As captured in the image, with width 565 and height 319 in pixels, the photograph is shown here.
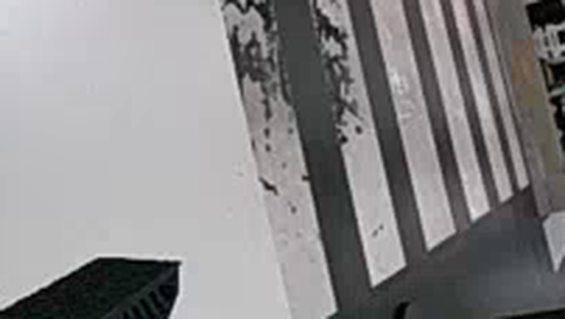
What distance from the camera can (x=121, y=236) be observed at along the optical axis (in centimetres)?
55.2

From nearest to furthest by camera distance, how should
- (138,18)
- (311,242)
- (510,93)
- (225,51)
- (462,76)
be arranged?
1. (138,18)
2. (225,51)
3. (311,242)
4. (462,76)
5. (510,93)

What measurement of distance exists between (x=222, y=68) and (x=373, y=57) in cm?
253.0

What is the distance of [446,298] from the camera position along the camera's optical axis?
3.289 m

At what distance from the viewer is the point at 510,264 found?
4.589 meters

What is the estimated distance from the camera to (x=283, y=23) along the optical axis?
7.974ft

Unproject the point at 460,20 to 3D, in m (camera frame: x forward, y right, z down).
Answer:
(4.998, 1.524, -1.190)

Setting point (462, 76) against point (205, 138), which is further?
point (462, 76)

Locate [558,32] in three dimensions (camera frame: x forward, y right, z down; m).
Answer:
(8.275, 4.032, -1.857)

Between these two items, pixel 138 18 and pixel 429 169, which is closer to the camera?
pixel 138 18

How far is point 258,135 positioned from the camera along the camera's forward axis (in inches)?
83.55

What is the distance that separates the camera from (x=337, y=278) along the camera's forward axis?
236.0 centimetres

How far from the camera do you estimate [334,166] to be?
2.530 meters

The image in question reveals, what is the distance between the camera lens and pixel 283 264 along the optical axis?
209.4 centimetres

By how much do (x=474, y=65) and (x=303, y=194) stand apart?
3292 millimetres

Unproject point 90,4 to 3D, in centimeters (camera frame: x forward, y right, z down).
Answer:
(57.6, -16.9, -14.1)

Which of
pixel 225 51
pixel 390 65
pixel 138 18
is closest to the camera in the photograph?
pixel 138 18

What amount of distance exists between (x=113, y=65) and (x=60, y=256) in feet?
0.581

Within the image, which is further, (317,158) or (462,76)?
(462,76)

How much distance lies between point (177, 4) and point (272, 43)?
1.665 metres

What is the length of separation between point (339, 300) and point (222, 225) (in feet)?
5.777

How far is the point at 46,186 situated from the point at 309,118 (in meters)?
1.958

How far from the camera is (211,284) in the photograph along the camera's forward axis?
63.1cm
